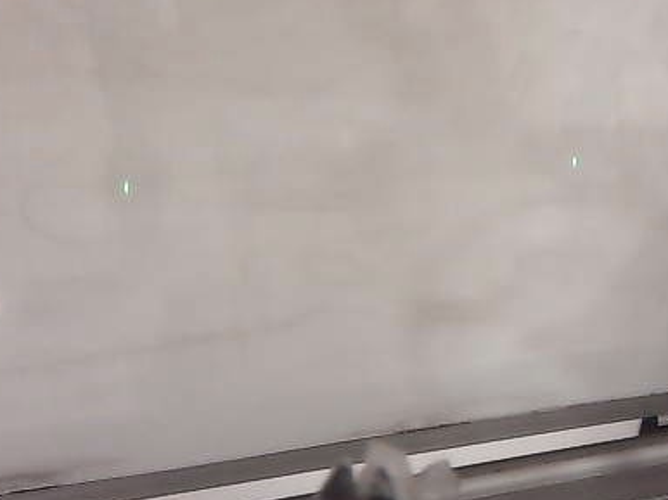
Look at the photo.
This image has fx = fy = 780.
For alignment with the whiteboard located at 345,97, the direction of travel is left.
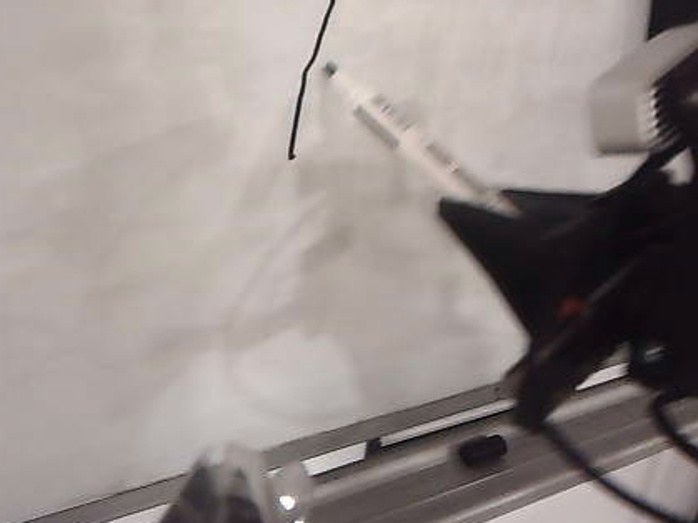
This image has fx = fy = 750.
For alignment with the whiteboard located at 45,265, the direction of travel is left.
